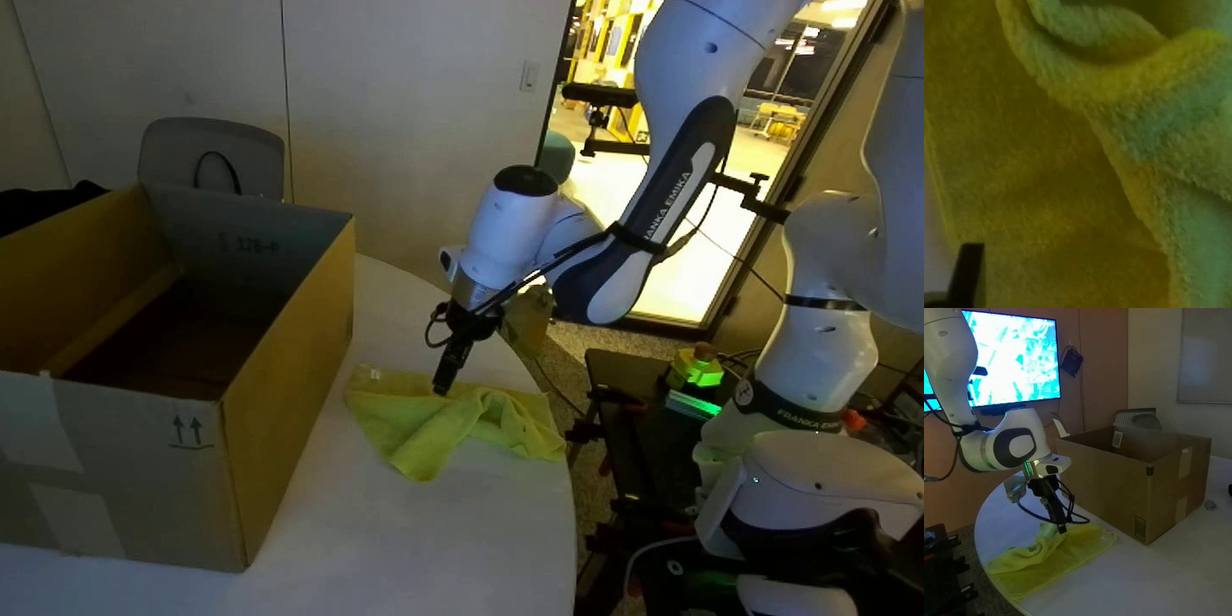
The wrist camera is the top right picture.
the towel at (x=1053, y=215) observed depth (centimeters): 23.6
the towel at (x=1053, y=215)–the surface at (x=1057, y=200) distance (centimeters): 0.8
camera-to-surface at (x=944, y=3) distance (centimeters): 20.7
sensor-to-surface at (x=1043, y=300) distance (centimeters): 24.8
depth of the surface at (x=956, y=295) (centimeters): 11.8
